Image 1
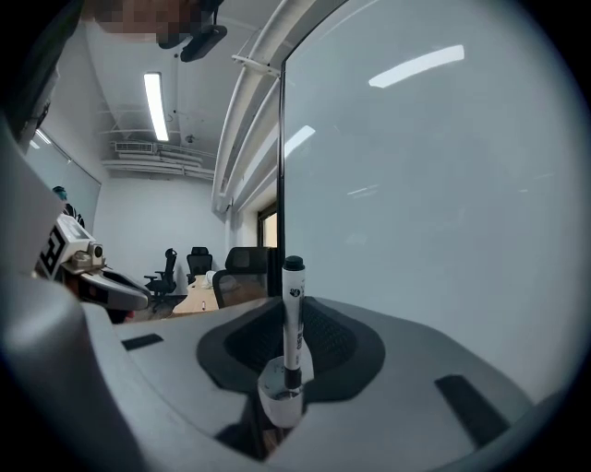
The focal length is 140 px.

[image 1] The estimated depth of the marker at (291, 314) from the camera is 102 mm.
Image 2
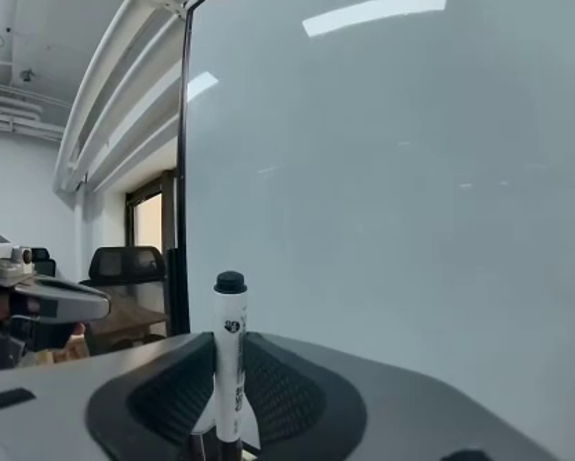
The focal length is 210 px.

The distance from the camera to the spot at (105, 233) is 1659 mm.
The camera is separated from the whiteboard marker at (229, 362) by 97 mm.
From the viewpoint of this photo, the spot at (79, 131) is 930 mm away.
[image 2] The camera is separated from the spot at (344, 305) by 198 mm.
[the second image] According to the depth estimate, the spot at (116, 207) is 1776 mm from the camera.
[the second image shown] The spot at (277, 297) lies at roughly 227 mm from the camera.
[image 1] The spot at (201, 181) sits 2577 mm from the camera.
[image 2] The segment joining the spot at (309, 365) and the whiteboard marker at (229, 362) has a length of 48 mm.
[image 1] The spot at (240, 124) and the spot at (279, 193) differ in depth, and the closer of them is the spot at (279, 193).
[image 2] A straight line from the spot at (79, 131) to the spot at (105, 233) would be 1162 mm long.
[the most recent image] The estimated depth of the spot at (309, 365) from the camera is 75 mm.
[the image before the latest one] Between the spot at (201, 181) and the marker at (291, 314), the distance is 3417 mm.
